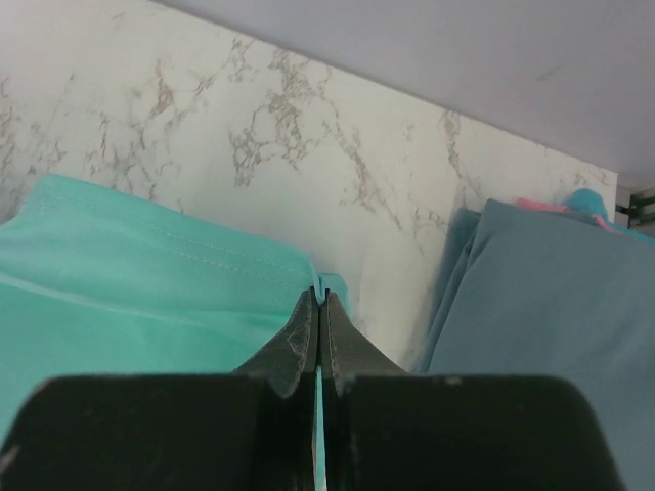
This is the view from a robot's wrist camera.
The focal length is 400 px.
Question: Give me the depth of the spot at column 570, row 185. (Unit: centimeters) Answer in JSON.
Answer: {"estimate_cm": 40.3}

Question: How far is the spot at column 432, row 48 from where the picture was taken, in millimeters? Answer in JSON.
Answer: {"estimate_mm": 323}

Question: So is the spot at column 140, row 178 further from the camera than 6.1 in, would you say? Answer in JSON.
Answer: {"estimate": true}

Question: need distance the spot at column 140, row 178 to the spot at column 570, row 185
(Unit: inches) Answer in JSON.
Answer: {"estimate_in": 15.9}

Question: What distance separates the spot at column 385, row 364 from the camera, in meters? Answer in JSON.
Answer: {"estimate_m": 0.083}

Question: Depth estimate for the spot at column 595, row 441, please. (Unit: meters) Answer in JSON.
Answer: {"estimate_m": 0.030}

